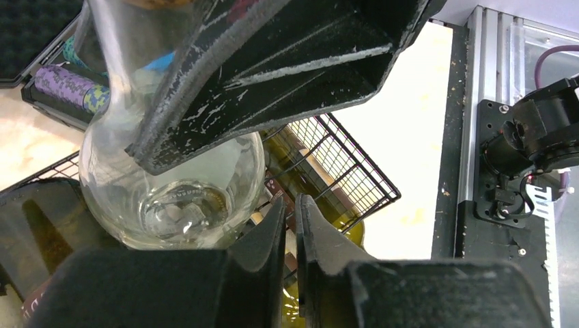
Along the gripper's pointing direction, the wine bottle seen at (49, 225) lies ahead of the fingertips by 1.3 cm.
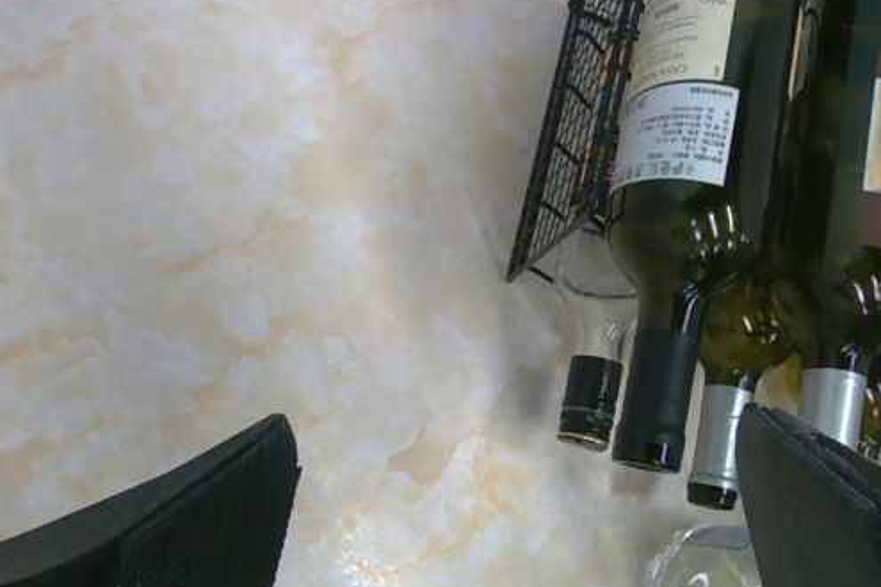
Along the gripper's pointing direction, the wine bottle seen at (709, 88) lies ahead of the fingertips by 20.8 cm.
